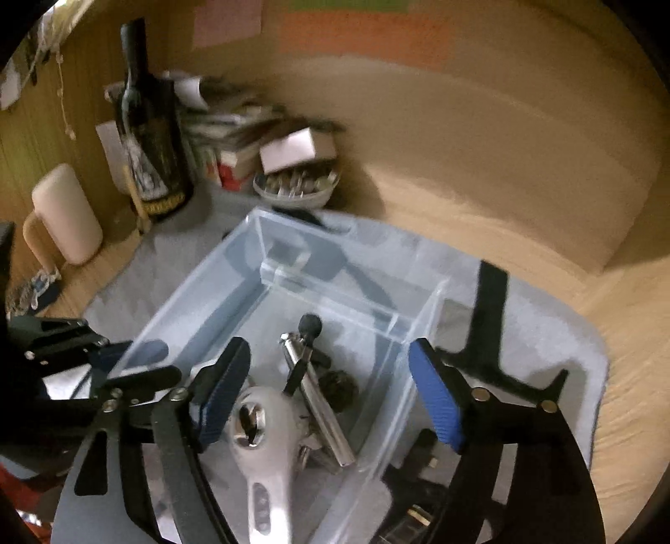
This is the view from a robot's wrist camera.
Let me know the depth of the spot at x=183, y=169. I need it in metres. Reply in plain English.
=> Relative to the camera, the spot at x=183, y=169 sits at a depth of 0.260 m.
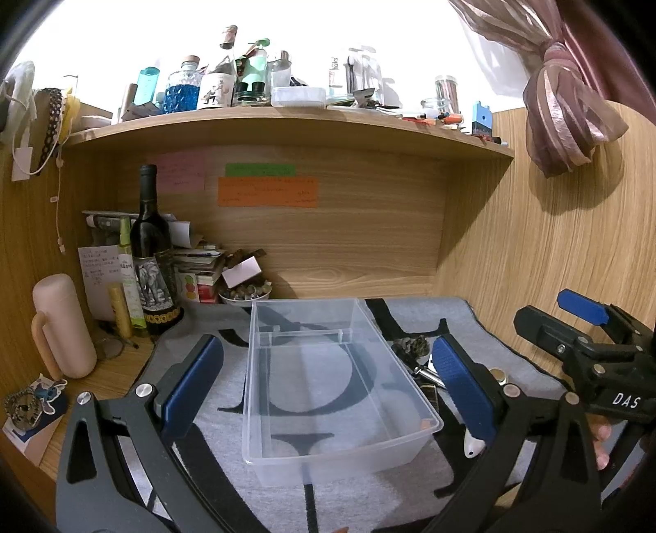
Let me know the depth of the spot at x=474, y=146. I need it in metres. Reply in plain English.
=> Relative to the camera, the spot at x=474, y=146 sits at a depth of 0.318 m.
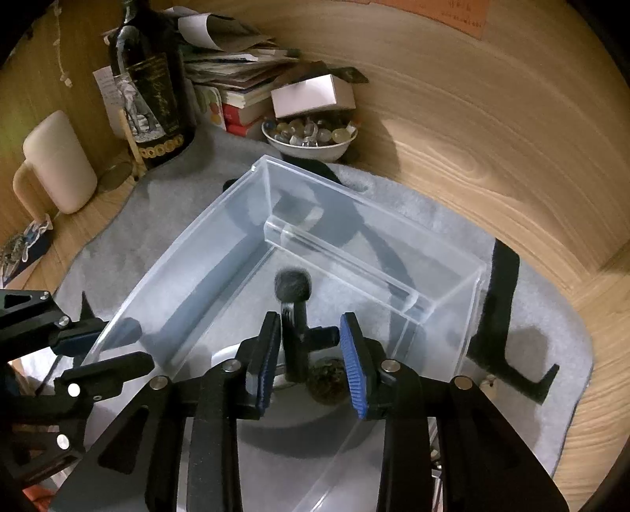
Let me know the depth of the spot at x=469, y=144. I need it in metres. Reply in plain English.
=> Relative to the camera, the spot at x=469, y=144 sits at a depth of 0.207 m.
